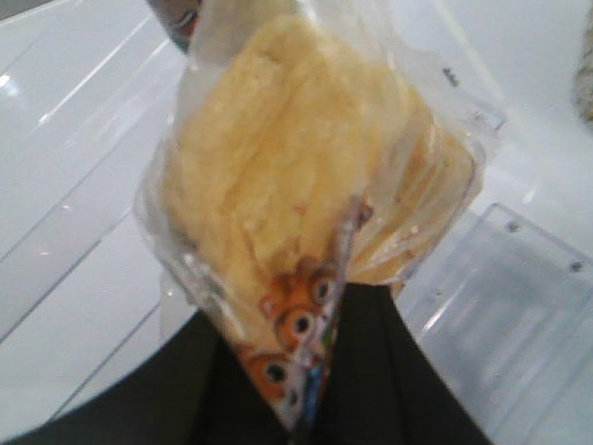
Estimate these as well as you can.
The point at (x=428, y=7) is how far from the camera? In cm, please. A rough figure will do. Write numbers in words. Forty-eight centimetres
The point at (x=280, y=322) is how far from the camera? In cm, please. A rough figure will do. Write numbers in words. Nine centimetres
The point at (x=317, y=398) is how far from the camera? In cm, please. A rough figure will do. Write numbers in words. Eight centimetres
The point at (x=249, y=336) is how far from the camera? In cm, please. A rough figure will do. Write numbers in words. Nine centimetres
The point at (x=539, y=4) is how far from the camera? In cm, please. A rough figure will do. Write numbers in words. Forty-five centimetres
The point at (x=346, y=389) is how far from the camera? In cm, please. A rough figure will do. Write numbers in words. Eight centimetres
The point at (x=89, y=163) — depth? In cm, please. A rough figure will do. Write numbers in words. Fifty centimetres
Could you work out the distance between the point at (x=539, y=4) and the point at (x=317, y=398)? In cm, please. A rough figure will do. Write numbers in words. Forty-six centimetres
